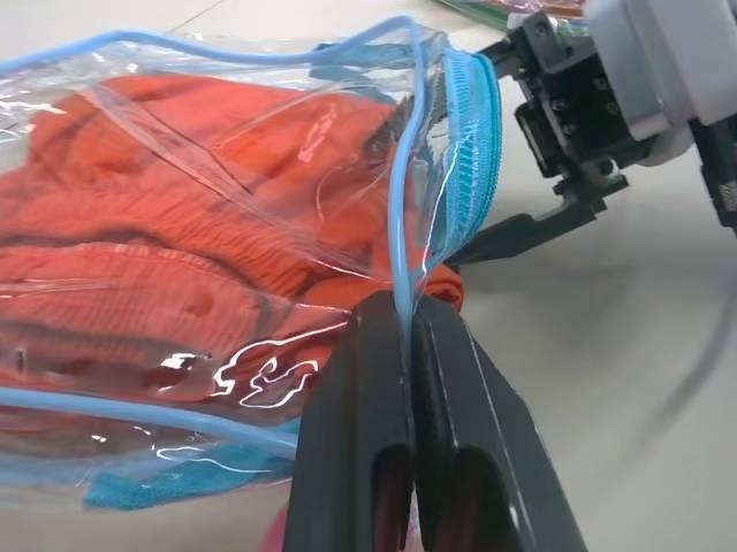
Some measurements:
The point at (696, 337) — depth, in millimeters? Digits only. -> 202
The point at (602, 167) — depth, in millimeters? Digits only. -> 167
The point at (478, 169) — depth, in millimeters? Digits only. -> 109
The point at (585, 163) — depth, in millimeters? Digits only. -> 167
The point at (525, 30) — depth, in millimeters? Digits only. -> 161
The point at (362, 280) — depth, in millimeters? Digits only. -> 115
